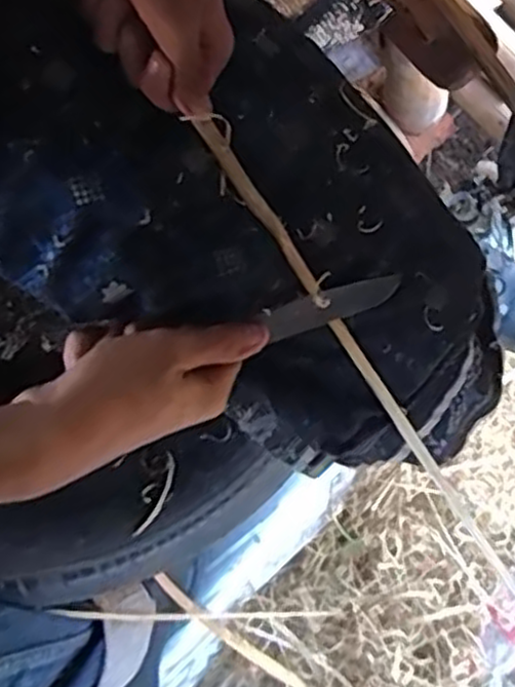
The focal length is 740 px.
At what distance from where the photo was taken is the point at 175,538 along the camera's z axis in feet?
2.274

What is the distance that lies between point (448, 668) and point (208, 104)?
31.81 inches

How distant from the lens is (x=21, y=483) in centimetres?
36.1

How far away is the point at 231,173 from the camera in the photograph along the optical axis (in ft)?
1.313

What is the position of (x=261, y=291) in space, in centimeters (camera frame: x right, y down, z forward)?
(0.3, -3.1, 41.2)

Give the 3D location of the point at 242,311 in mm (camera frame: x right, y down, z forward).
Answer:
(-7, -20, 416)

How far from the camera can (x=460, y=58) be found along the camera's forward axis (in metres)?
0.478

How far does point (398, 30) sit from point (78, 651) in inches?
23.65

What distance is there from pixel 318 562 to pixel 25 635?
0.393 metres

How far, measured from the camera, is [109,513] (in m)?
0.694

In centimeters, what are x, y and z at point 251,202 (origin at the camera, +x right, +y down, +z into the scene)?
(-0.3, -7.9, 40.5)

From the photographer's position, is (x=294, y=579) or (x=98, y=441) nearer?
(x=98, y=441)

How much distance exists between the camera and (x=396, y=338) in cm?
43.7

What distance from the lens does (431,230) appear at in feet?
1.434

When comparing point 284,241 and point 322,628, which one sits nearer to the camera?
point 284,241

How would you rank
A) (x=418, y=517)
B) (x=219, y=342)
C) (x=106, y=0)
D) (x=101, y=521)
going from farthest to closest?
(x=418, y=517), (x=101, y=521), (x=219, y=342), (x=106, y=0)

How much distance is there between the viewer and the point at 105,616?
2.560ft

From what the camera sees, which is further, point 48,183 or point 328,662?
point 328,662

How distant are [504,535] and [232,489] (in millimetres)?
433

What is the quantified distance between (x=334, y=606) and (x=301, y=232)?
0.679 meters

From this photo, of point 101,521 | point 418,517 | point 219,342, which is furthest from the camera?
point 418,517

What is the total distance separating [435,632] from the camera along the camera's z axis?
0.961m

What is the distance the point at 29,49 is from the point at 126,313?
0.144 meters
